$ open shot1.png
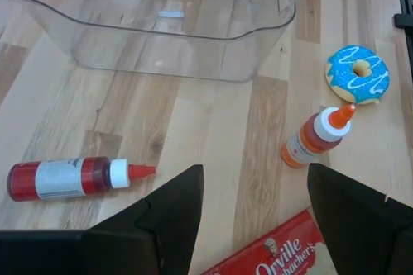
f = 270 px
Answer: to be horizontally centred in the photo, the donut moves left.
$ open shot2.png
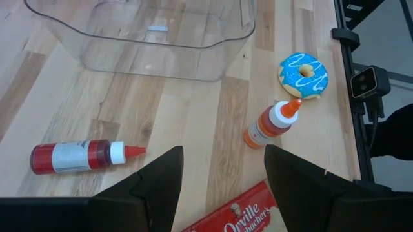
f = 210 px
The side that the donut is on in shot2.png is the right.
